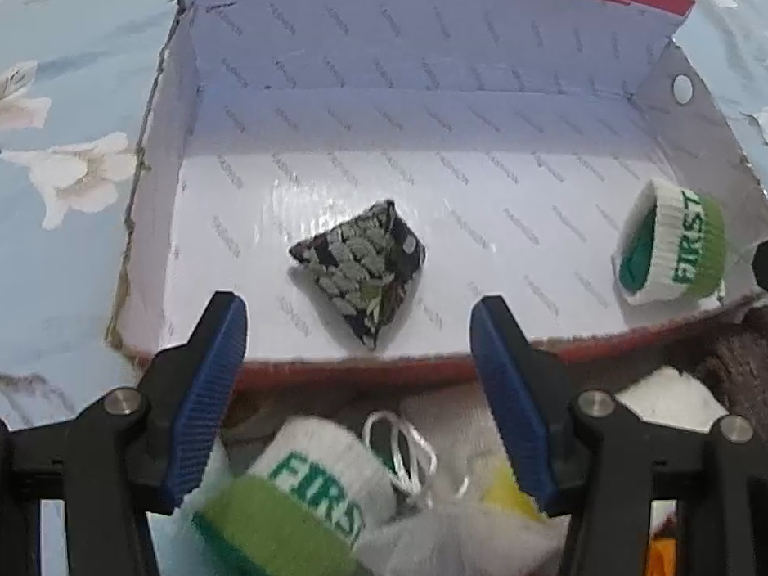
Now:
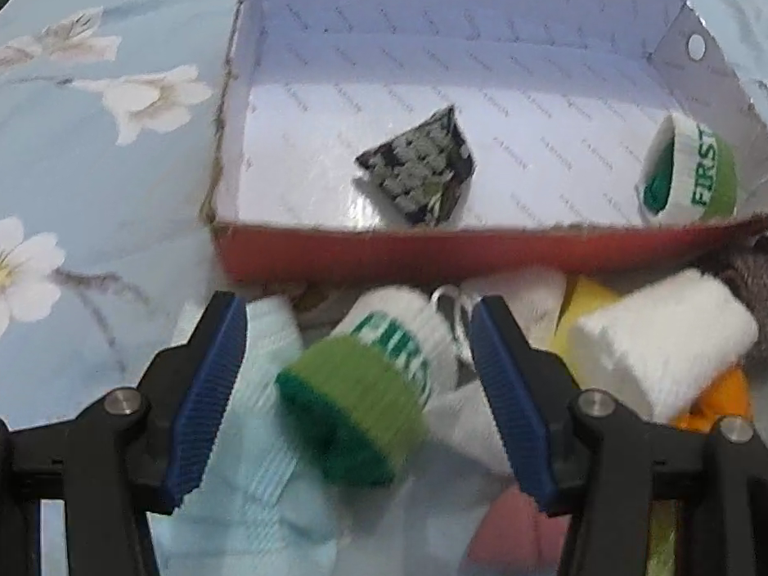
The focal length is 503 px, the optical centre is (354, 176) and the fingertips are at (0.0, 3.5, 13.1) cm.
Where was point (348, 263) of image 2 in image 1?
[274, 383]
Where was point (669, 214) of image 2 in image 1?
[648, 294]
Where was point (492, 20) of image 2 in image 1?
[453, 69]
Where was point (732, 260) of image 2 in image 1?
[716, 346]
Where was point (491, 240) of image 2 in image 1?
[430, 367]
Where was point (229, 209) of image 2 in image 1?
[142, 327]
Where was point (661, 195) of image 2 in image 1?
[639, 273]
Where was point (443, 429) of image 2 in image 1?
[376, 564]
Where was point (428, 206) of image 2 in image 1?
[366, 311]
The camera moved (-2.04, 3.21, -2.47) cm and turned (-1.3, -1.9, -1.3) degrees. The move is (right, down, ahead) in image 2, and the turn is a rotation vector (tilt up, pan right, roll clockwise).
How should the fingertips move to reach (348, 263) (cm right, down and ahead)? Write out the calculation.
Match in image 1: (274, 383)
Lens distortion: too large to triangulate
Depth by eye: about 17.8 cm
Right of the camera = (x - centre x) * depth / focal length = (348 - 354) * 17.8 / 503 = -0.2 cm
Down from the camera = (y - centre y) * depth / focal length = (263 - 176) * 17.8 / 503 = 3.1 cm
Offset = (right, down, depth) - fingertips = (-0.2, 3.1, 17.8) - (0.0, 3.5, 13.1) = (-0.2, -0.4, 4.7) cm
If I closed now, would that point be between the fingertips? no
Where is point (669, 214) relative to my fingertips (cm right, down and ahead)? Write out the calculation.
Match in image 1: (648, 294)
Lens distortion: too large to triangulate
Depth by eye: about 21.0 cm
Right of the camera: about 15.4 cm
Down from the camera: about 1.9 cm
Offset = (right, down, depth) - fingertips = (15.4, 1.9, 21.0) - (0.0, 3.5, 13.1) = (15.4, -1.6, 7.9) cm
If I closed now, would that point be between the fingertips? no
